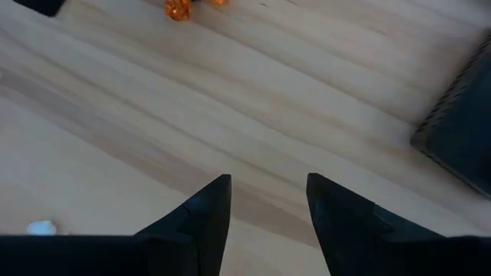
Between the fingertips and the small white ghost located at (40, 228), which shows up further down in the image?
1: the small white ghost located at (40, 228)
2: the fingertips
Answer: 1
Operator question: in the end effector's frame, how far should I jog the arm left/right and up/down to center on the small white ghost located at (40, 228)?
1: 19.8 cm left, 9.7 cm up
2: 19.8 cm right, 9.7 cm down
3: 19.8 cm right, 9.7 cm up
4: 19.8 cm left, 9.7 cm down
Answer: 4
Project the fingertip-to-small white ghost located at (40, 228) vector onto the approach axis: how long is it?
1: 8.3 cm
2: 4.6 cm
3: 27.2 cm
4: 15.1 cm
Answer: 1
